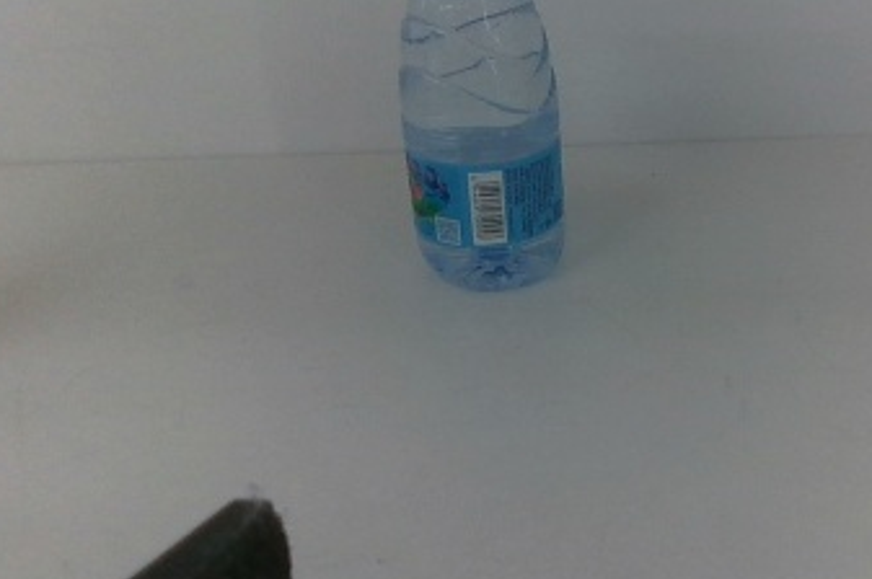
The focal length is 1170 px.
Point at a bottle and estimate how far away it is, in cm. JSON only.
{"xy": [474, 78], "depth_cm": 46.2}
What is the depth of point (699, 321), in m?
0.481
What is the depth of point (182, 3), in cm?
59.7
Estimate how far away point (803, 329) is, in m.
0.472
